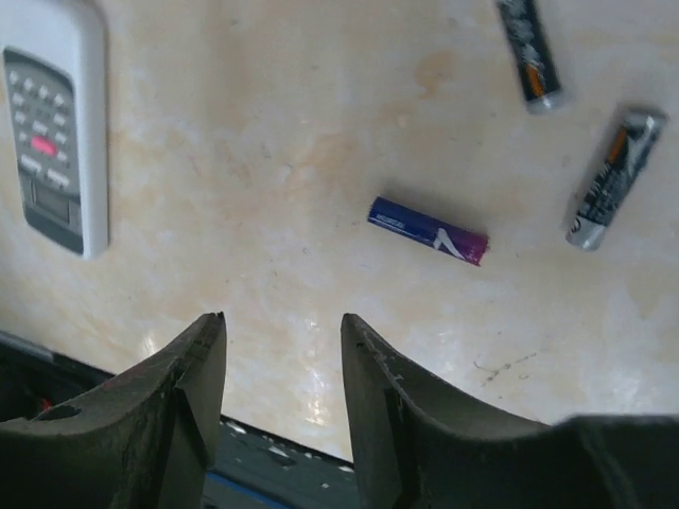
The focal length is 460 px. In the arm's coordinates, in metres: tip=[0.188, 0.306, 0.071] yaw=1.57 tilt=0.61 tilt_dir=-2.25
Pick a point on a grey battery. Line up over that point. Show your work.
Grey battery: at (612, 178)
Going straight down, the gripper lands at: (348, 249)
Gap right in the image ≈ 0.082 m
Gap up in the image ≈ 0.048 m
Image right, in the arm's axes = (cos(yaw), sin(yaw)) = (cos(1.57), sin(1.57)) = (0.001, 1.000)
Image up, in the arm's axes = (-sin(yaw), cos(yaw)) = (-1.000, 0.001)
Move = gap right * image right + gap up * image up = 0.082 * (0.001, 1.000) + 0.048 * (-1.000, 0.001) = (-0.048, 0.082) m
Target = tip + move = (0.188, 0.306) + (-0.048, 0.082) = (0.140, 0.388) m
Distance to move = sqrt((-0.048)^2 + 0.082^2) = 0.095 m
Lined up before moving (within 0.02 m)? 0.095 >= 0.02, so no
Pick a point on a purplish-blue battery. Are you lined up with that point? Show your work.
Purplish-blue battery: at (427, 230)
Going straight down, the gripper lands at: (348, 249)
Gap right in the image ≈ 0.033 m
Gap up in the image ≈ 0.020 m
Image right, in the arm's axes = (cos(yaw), sin(yaw)) = (cos(1.57), sin(1.57)) = (0.001, 1.000)
Image up, in the arm's axes = (-sin(yaw), cos(yaw)) = (-1.000, 0.001)
Move = gap right * image right + gap up * image up = 0.033 * (0.001, 1.000) + 0.020 * (-1.000, 0.001) = (-0.020, 0.033) m
Target = tip + move = (0.188, 0.306) + (-0.020, 0.033) = (0.168, 0.339) m
Distance to move = sqrt((-0.020)^2 + 0.033^2) = 0.039 m
Lined up (within 0.02 m)? 0.039 >= 0.02, so no
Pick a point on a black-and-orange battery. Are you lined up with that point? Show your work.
Black-and-orange battery: at (527, 53)
Going straight down, the gripper lands at: (348, 249)
Gap right in the image ≈ 0.052 m
Gap up in the image ≈ 0.080 m
Image right, in the arm's axes = (cos(yaw), sin(yaw)) = (cos(1.57), sin(1.57)) = (0.001, 1.000)
Image up, in the arm's axes = (-sin(yaw), cos(yaw)) = (-1.000, 0.001)
Move = gap right * image right + gap up * image up = 0.052 * (0.001, 1.000) + 0.080 * (-1.000, 0.001) = (-0.080, 0.052) m
Target = tip + move = (0.188, 0.306) + (-0.080, 0.052) = (0.108, 0.358) m
Distance to move = sqrt((-0.080)^2 + 0.052^2) = 0.095 m
Lined up (within 0.02 m)? 0.095 >= 0.02, so no
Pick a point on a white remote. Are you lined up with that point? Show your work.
White remote: at (50, 127)
Going straight down, the gripper lands at: (348, 249)
Gap right in the image ≈ -0.146 m
Gap up in the image ≈ 0.039 m
Image right, in the arm's axes = (cos(yaw), sin(yaw)) = (cos(1.57), sin(1.57)) = (0.001, 1.000)
Image up, in the arm's axes = (-sin(yaw), cos(yaw)) = (-1.000, 0.001)
Move = gap right * image right + gap up * image up = -0.146 * (0.001, 1.000) + 0.039 * (-1.000, 0.001) = (-0.039, -0.146) m
Target = tip + move = (0.188, 0.306) + (-0.039, -0.146) = (0.149, 0.160) m
Distance to move = sqrt((-0.039)^2 + (-0.146)^2) = 0.151 m
Lined up (within 0.02 m)? 0.151 >= 0.02, so no
